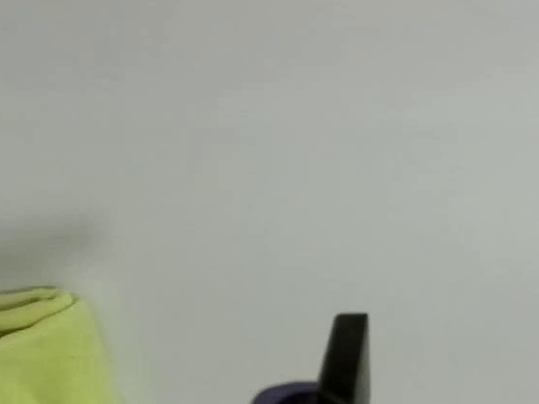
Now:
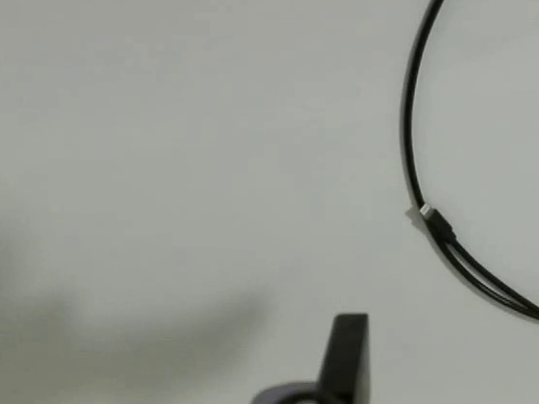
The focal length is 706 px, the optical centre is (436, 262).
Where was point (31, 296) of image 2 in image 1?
[262, 291]
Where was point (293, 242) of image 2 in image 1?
[486, 284]
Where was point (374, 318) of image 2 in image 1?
[530, 351]
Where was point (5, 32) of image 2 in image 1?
[322, 98]
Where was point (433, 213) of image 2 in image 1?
out of view
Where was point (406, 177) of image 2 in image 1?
out of view
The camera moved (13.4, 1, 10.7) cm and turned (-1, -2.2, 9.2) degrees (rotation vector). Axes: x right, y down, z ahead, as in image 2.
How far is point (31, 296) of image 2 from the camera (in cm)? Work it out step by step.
Same point in image 1: (262, 291)
Lens distortion: small
Corrected for the turn = (262, 291) rotated by (1, 2.2, -9.2) degrees = (296, 304)
Disparity in x = 296 − 31 = 265 px
Pixels from centre = 296 − 436 = -140 px
Depth = (focal length × move right − pixels from centre × move ahead) / disparity = (706 × 13.4 − (-140) × 10.7) / 265 = (9460.4 − (-1498)) / 265 = 10958.4 / 265 = 41.4 cm
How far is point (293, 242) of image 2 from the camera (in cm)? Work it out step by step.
Same point in image 1: (486, 284)
Lens distortion: small
Corrected for the turn = (486, 284) rotated by (1, 2.2, -9.2) degrees = (515, 261)
Disparity in x = 515 − 293 = 222 px
Pixels from centre = 515 − 436 = 79 px
Depth = (focal length × move right − pixels from centre × move ahead) / disparity = (706 × 13.4 − 79 × 10.7) / 222 = (9460.4 − 845.3) / 222 = 8615.1 / 222 = 38.8 cm
